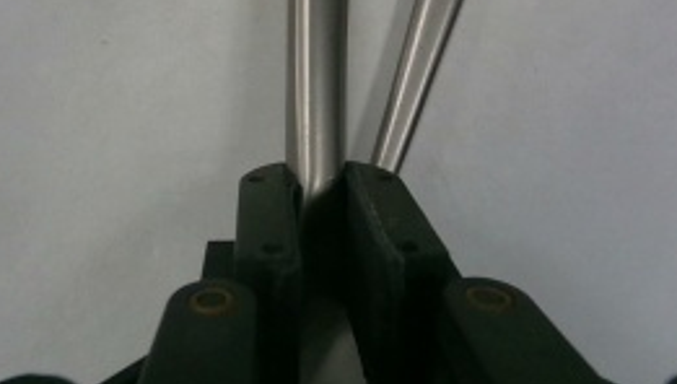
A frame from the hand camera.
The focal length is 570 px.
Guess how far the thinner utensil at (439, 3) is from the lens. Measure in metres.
0.122 m
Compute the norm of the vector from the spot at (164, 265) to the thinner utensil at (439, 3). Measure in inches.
3.2 in
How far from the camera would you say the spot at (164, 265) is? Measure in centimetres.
11.5 cm
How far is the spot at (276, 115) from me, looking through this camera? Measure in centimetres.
11.8 cm
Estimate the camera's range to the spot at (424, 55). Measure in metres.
0.122 m
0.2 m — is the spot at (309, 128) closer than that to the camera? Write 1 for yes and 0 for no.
1
